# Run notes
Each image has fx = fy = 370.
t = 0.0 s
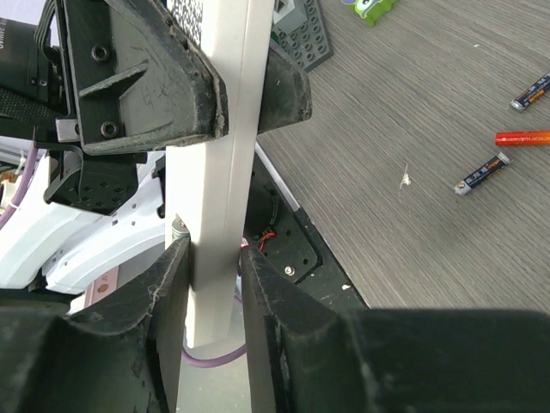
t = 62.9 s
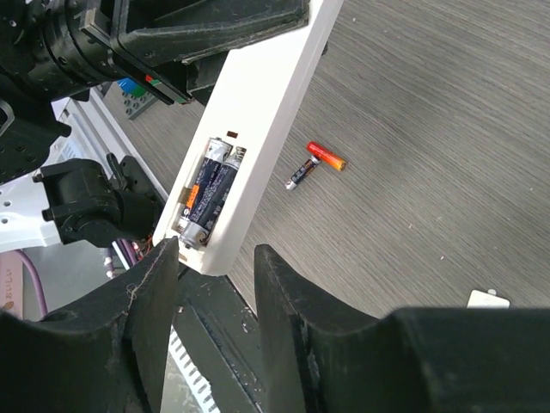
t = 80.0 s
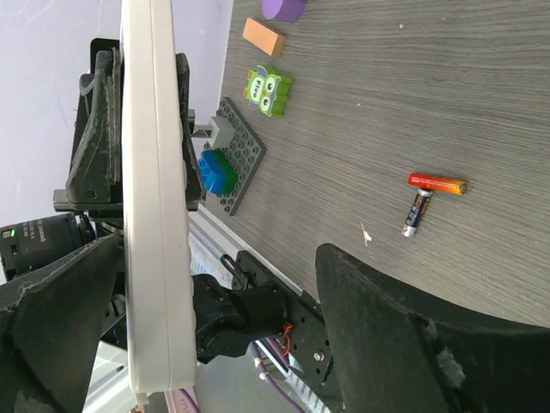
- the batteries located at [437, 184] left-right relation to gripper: right
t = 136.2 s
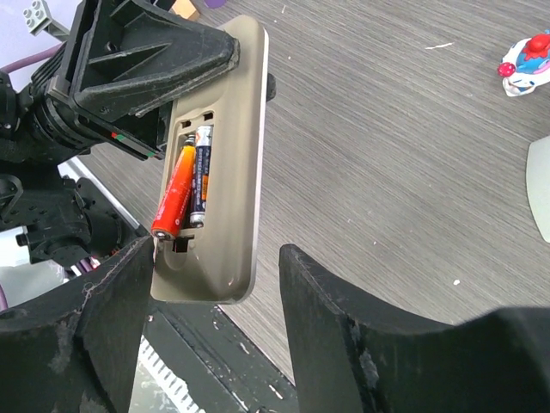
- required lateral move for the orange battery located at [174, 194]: left
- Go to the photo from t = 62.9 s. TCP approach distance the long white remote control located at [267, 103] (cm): 5
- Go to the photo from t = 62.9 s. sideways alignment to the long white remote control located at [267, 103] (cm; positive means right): +2
